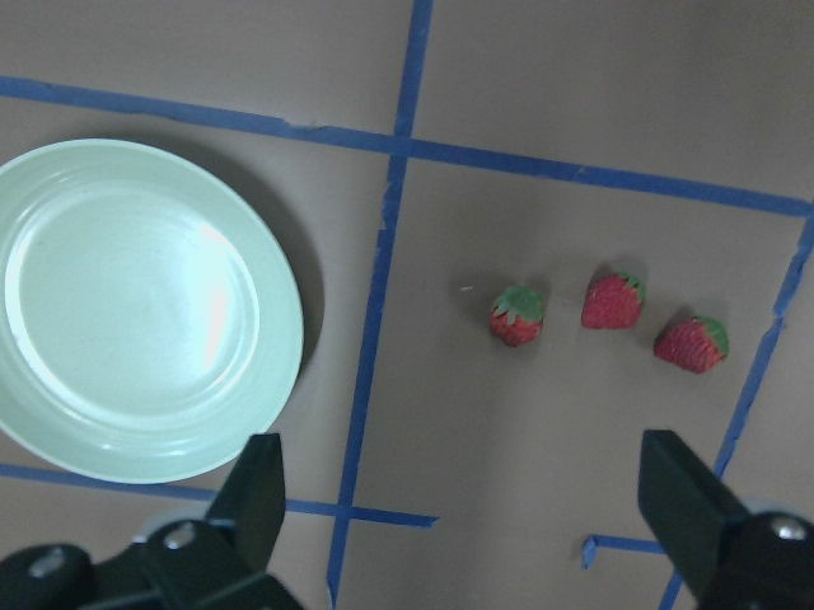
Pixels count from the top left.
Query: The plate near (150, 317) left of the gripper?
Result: Yes
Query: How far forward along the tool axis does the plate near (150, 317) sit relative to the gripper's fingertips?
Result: Around 17.9 cm to go.
